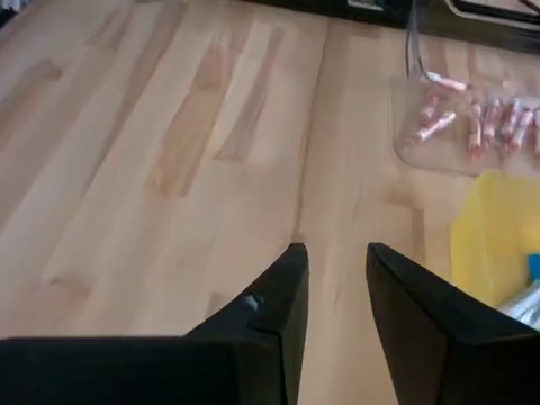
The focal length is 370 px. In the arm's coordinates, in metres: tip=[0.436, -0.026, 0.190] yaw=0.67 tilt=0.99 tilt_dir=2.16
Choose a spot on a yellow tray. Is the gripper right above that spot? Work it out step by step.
Yellow tray: pixel (524, 215)
Where the gripper would land: (297, 379)
Error right in the image ≈ 0.196 m
Error up in the image ≈ 0.127 m
Image right, in the arm's axes = (cos(yaw), sin(yaw)) = (cos(0.67), sin(0.67)) = (0.784, 0.621)
Image up, in the arm's axes = (-sin(yaw), cos(yaw)) = (-0.621, 0.784)
Move = error right × image right + error up × image up = 0.196 × (0.784, 0.621) + 0.127 × (-0.621, 0.784) = (0.075, 0.221) m
Target = tip + move = (0.436, -0.026) + (0.075, 0.221) = (0.511, 0.195) m
Distance to move = √(0.075² + 0.221²) = 0.233 m
Lined up (within 0.02 m)? 0.233 ≥ 0.02, so no
